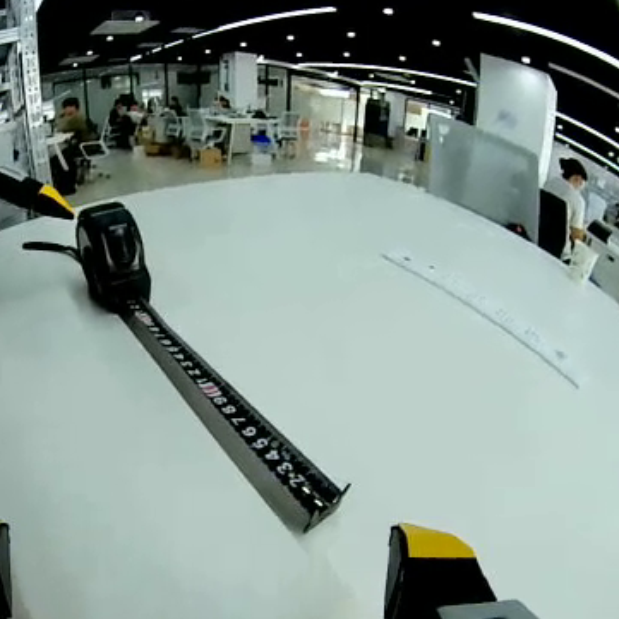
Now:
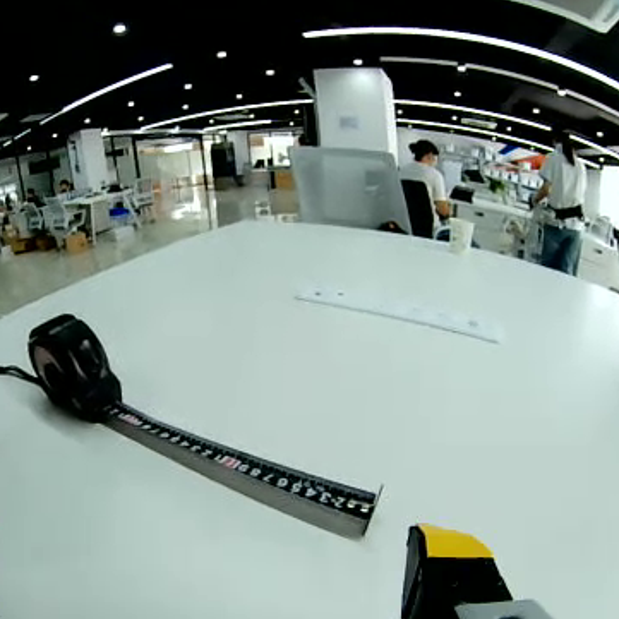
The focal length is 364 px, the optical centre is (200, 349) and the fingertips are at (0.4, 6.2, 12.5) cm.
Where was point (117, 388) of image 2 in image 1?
[147, 286]
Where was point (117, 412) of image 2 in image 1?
[137, 308]
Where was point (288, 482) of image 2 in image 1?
[256, 434]
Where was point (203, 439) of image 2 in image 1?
[199, 358]
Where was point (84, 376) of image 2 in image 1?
[112, 263]
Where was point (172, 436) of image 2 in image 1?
[173, 345]
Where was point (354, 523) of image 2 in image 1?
[299, 513]
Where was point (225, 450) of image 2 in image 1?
[213, 375]
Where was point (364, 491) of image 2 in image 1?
[330, 481]
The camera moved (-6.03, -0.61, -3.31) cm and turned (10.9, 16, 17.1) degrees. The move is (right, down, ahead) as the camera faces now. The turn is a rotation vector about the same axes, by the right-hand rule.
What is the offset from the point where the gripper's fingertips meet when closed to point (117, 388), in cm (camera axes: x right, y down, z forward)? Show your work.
Same point in image 1: (147, 286)
Lens distortion: small
Without the rotation = (147, 286) rotated by (-10.9, -16, -17.1) degrees = (31, 389)
Parallax in x = 31 − 117 = -86 px
Pixels from centre = 31 − 200 = -169 px
Depth = (focal length × move right − pixels from centre × move ahead) / parallax = (364 × (-6.03) − (-169) × (-3.31)) / (-86) = (-2194.92 − 559.39) / (-86) = -2754.31 / (-86) = 32.0 cm
Right of the camera = (x − centre x) × depth / focal length = (117 − 200) × 32.0 / 364 = -7.3 cm
Down from the camera = (y − centre y) × depth / focal length = (388 − 349) × 32.0 / 364 = 3.4 cm
Offset = (right, down, depth) − fingertips = (-7.3, 3.4, 32.0) − (0.4, 6.2, 12.5) = (-7.7, -2.8, 19.5) cm
Is that point where the fingertips would close? no
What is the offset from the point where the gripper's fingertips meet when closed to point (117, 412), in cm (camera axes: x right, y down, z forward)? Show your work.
Same point in image 1: (137, 308)
Lens distortion: small
Without the rotation = (137, 308) rotated by (-10.9, -16, -17.1) degrees = (25, 415)
Parallax in x = 25 − 117 = -92 px
Pixels from centre = 25 − 200 = -175 px
Depth = (focal length × move right − pixels from centre × move ahead) / parallax = (364 × (-6.03) − (-175) × (-3.31)) / (-92) = (-2194.92 − 579.25) / (-92) = -2774.17 / (-92) = 30.2 cm
Right of the camera ≈ -7.0 cm
Down from the camera ≈ 5.3 cm
Offset = (right, down, depth) − fingertips = (-7.0, 5.3, 30.2) − (0.4, 6.2, 12.5) = (-7.4, -0.9, 17.7) cm
Is that point where the fingertips would close? no
